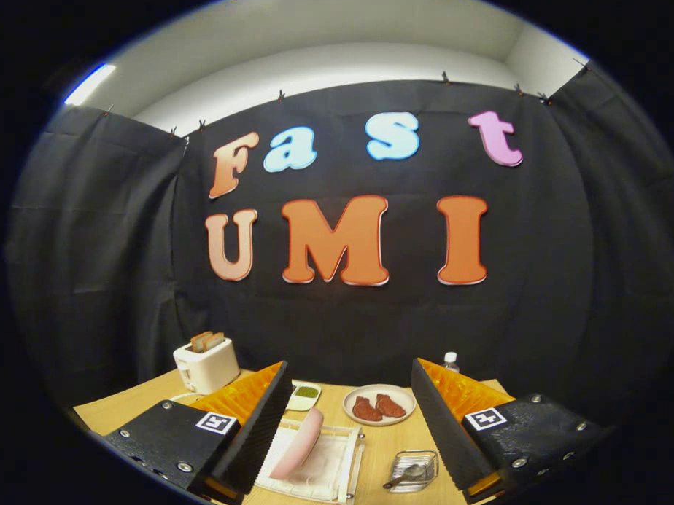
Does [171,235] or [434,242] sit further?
[171,235]

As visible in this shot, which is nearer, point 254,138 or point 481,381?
point 481,381

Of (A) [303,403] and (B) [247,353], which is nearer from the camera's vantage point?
(A) [303,403]

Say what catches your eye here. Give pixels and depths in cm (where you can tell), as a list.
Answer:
- water bottle (451, 361)
- small clear basket (414, 470)
- white dish rack (320, 460)
- wooden table (123, 409)
- white toaster (207, 363): 51.7 cm

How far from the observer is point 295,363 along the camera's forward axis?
0.743m

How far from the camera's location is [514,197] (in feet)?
1.913

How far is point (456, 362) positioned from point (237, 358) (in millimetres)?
814

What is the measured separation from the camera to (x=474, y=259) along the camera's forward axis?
1.993ft

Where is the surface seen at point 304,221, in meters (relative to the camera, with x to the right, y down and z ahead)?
(-0.104, -0.112, 0.753)

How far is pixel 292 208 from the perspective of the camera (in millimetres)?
772

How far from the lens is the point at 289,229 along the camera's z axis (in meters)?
0.771

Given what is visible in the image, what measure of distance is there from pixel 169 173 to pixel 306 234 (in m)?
0.927

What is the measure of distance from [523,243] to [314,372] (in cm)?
83.9

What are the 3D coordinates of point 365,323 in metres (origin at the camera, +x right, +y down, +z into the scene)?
(0.085, 0.243, 0.683)

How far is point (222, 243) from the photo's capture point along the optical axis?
866mm

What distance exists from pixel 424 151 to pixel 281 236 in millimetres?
568

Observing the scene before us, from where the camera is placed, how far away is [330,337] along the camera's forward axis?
712mm

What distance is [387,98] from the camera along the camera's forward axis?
0.736 m
